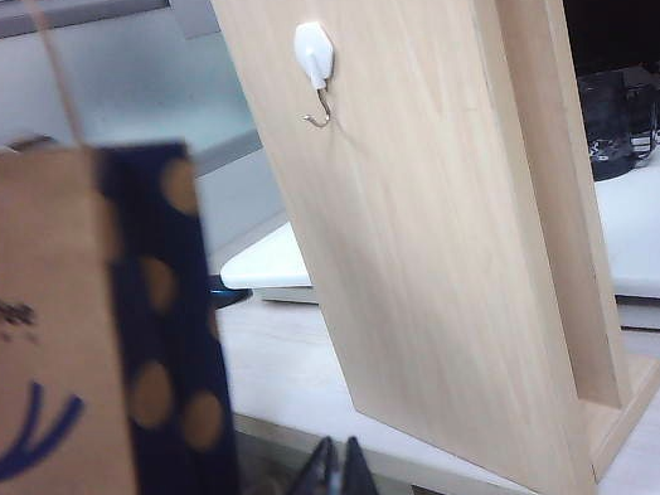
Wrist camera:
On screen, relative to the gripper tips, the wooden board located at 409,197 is higher.
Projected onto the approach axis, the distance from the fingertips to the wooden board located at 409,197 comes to 21.3 centimeters.
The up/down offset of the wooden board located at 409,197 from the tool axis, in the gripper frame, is 7.1 centimeters down.
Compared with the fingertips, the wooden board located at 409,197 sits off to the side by 1.3 centimeters right.
